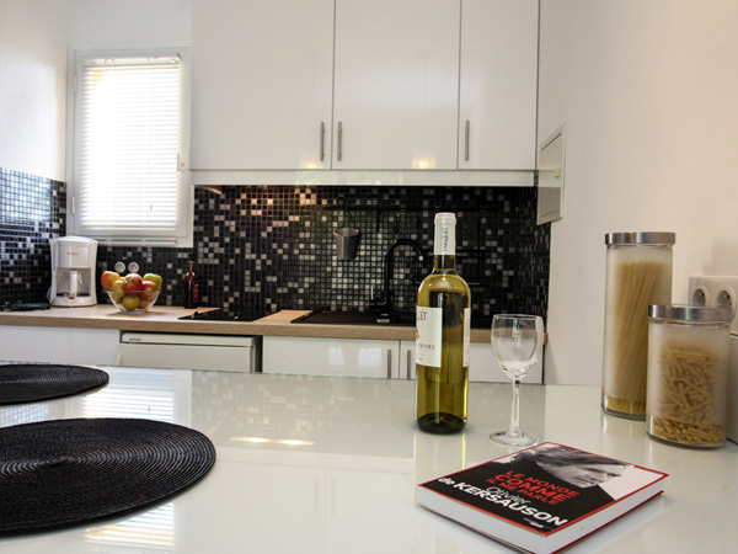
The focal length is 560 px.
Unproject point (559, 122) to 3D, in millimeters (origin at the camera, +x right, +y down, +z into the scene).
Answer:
(750, -610, 2246)

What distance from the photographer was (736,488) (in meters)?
0.70

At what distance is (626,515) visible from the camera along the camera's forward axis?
0.60 metres

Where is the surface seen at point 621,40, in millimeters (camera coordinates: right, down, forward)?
(720, -675, 1626)

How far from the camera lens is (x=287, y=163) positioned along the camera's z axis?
8.94 ft

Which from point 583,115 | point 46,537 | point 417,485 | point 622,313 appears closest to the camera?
point 46,537

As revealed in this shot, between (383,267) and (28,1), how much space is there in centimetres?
230

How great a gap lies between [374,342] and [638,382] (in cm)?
151

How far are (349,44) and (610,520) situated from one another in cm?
251

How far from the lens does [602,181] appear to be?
1745 millimetres

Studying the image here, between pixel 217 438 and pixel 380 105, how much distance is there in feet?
7.10

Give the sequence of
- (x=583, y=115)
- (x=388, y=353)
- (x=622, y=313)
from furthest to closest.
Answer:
1. (x=388, y=353)
2. (x=583, y=115)
3. (x=622, y=313)

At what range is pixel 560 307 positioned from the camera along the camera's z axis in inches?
86.3

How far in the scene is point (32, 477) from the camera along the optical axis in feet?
2.05

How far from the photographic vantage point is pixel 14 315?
252 cm

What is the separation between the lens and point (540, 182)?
2.53m

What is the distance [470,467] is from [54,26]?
3409 mm

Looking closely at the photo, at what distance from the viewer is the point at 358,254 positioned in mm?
3097

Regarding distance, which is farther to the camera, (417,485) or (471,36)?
(471,36)

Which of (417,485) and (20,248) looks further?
(20,248)

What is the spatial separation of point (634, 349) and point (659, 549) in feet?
1.63

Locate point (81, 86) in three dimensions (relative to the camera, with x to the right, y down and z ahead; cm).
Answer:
(-164, -109, 317)

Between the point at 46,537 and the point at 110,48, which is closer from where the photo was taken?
the point at 46,537
